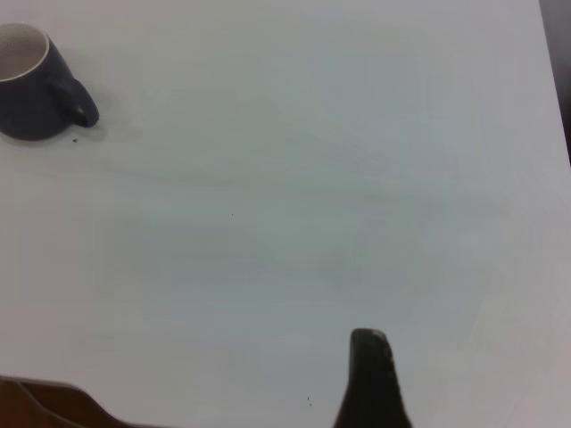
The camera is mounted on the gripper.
[request] Camera distance of the surface at x=20, y=28 in cm? Leave out the unit.
[reply] 53.1
[request] the depth at the grey cup at x=26, y=84 in cm? Leave out the unit.
[reply] 50.2
[request] The surface at x=345, y=358 vs the surface at x=103, y=102: is the first one nearer the camera?
[reply] yes
[request] Check whether the distance from the camera to the surface at x=209, y=395 is below 20 cm.
[reply] no
[request] Estimate the distance between the camera and the surface at x=37, y=246. Use cm. Leave out the unit.
[reply] 51.1
